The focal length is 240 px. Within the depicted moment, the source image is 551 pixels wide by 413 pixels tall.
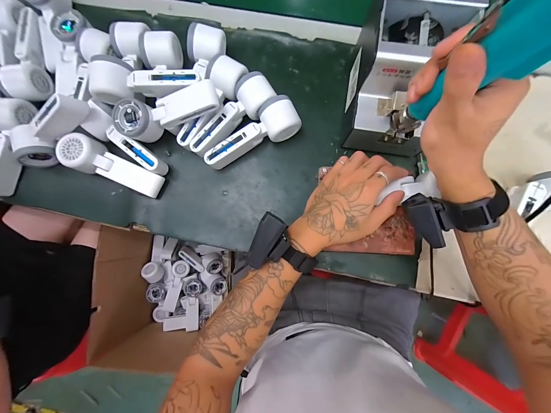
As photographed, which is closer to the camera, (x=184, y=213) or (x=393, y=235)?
(x=393, y=235)

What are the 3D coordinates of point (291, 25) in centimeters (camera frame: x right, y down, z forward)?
(3.1, -33.6, 44.3)

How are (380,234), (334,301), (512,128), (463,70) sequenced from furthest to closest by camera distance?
(334,301) > (512,128) > (380,234) > (463,70)

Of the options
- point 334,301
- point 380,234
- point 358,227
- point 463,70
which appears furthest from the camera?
point 334,301

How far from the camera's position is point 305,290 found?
1.791 feet

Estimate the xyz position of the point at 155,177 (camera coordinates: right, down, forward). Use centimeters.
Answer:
(-20.3, -4.9, 40.4)

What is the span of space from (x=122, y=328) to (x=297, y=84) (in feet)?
2.59

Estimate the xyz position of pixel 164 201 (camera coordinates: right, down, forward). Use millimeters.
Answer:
(-195, -9, 419)

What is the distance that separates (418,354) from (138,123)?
133.3 centimetres

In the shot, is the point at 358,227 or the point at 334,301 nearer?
the point at 358,227

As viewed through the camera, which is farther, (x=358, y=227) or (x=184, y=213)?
(x=184, y=213)

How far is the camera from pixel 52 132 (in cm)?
38.0

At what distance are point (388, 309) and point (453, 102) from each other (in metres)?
0.45

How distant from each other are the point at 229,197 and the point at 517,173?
1.600 ft

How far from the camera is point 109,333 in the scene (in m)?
0.64

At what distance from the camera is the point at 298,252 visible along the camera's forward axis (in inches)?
12.40

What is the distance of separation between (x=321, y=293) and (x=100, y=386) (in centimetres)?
121.3

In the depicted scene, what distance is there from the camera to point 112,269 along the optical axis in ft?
2.12

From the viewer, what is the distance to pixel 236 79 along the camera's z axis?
1.287 ft

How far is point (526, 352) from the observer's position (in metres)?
0.27

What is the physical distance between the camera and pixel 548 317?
0.25m

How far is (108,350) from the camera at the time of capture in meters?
0.64

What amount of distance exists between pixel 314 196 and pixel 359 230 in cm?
7.9
